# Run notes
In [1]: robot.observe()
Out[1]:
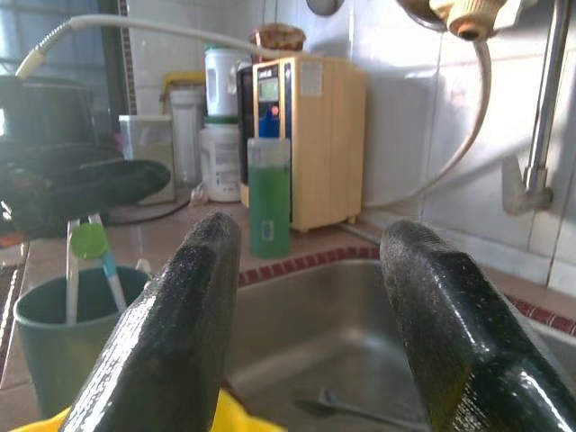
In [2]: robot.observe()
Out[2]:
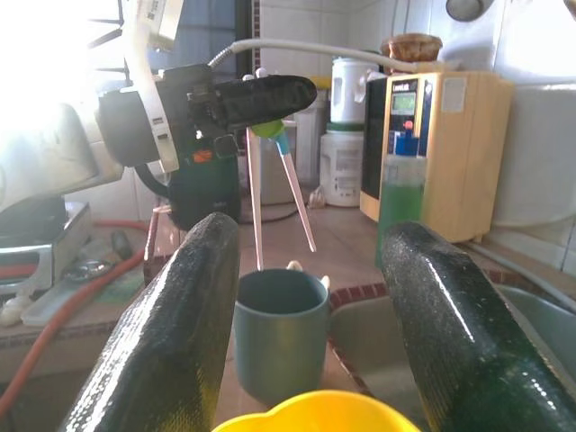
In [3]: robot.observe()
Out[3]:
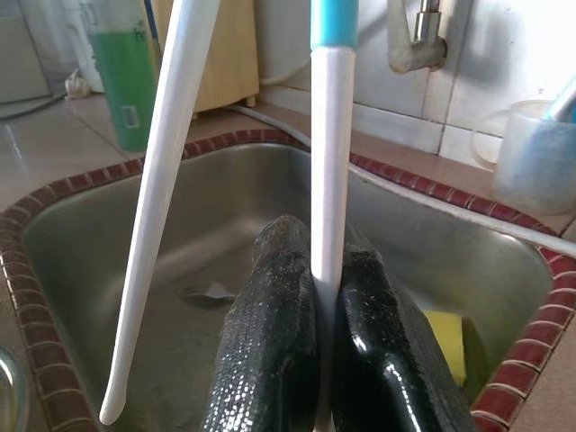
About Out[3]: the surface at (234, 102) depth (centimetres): 55.5
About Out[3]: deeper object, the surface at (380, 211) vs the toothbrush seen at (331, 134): surface at (380, 211)
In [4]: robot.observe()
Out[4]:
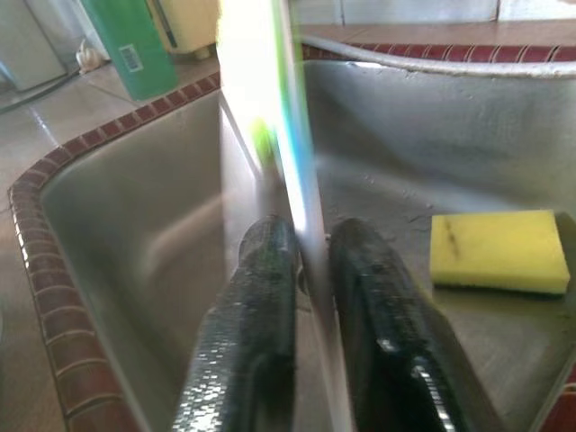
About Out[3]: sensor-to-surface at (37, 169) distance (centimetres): 41.5
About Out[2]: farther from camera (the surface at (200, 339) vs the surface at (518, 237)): surface at (518, 237)
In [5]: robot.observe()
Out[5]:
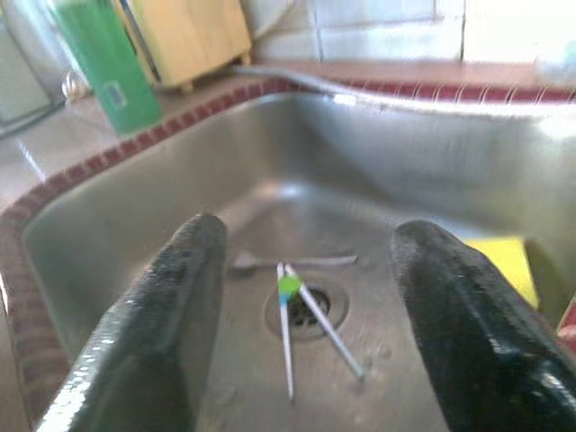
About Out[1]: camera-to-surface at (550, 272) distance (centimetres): 44.5
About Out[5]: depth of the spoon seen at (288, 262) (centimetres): 41.7
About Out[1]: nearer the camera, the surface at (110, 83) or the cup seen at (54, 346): cup seen at (54, 346)
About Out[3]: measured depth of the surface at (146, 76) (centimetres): 42.0
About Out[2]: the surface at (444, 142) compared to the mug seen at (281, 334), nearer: mug seen at (281, 334)
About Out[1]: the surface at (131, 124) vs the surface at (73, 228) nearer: surface at (73, 228)
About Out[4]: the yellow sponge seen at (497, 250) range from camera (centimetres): 28.9
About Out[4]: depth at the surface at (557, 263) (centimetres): 26.3
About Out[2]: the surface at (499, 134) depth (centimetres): 58.5
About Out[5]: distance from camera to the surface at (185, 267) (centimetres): 7.1
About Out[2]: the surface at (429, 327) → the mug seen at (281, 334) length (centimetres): 21.6
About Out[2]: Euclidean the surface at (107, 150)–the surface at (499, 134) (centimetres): 58.9
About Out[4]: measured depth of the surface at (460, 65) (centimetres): 28.0
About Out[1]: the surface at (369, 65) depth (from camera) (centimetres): 64.1
